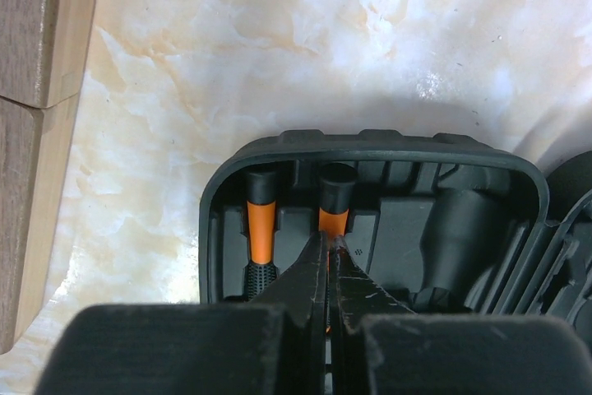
Q: Tell me the sideways offset of the black case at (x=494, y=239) relative to the end effector. [cm] Just the number. Count right as positive.
A: 8.0
Q: How far are the tips of the gripper jaws from the screwdriver at (x=261, y=271) in cm? Just the number.
A: 3.6
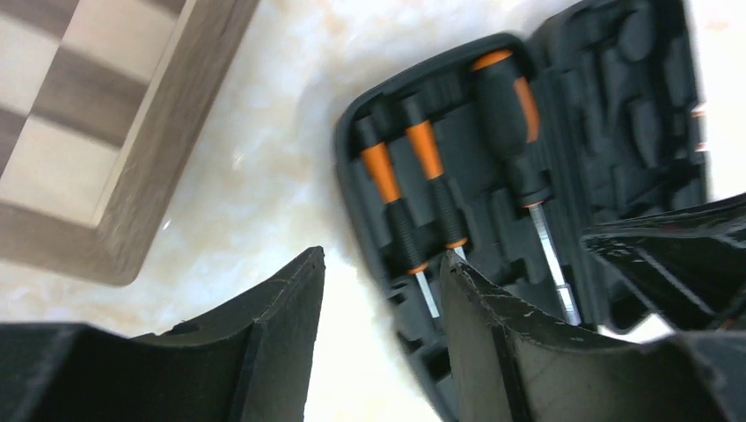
Q: Tell me the sideways offset of the screwdriver at (x=374, y=154) relative to the end effector. [cm] Just the number. Positive means right.
A: -0.3
Q: How far are the tips of the gripper jaws from the black case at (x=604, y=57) in cm? Just the number.
A: 24.2
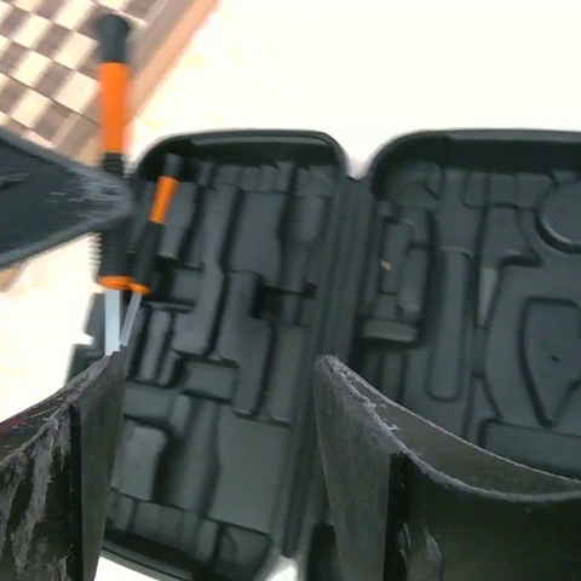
Q: Tell me the sideways offset of the black case at (x=479, y=271) relative to the end effector. [cm] Just the number. Positive means right.
A: 13.0
Q: How far are the tips of the gripper jaws from the screwdriver at (x=166, y=188) in cm? Just the number.
A: 21.4
